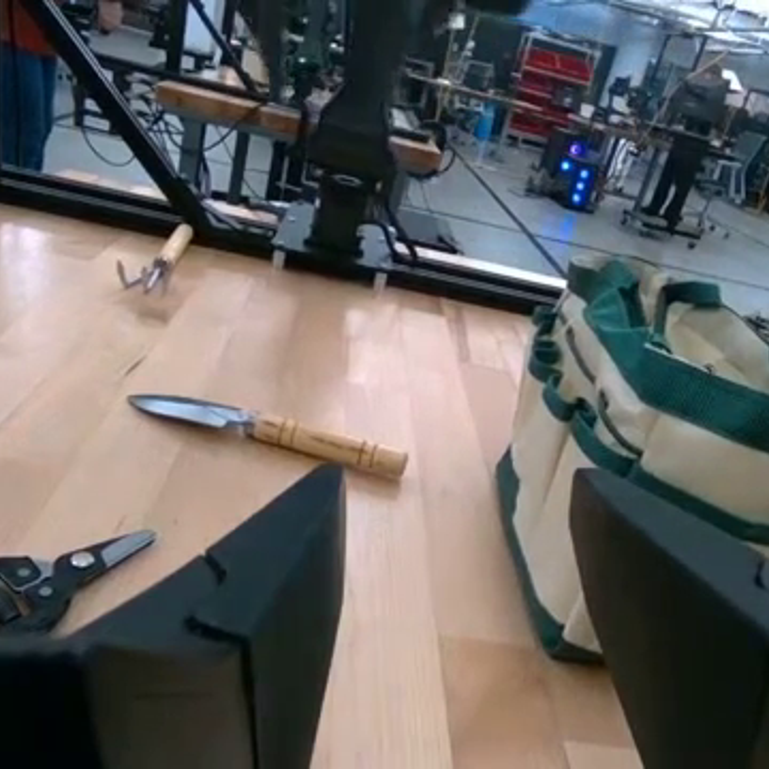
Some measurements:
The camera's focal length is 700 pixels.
The horizontal direction the bag at (669, 402) must move in the image to reach the wooden handle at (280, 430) is left.
toward the wooden handle, the camera-relative depth direction for the bag at (669, 402): farther
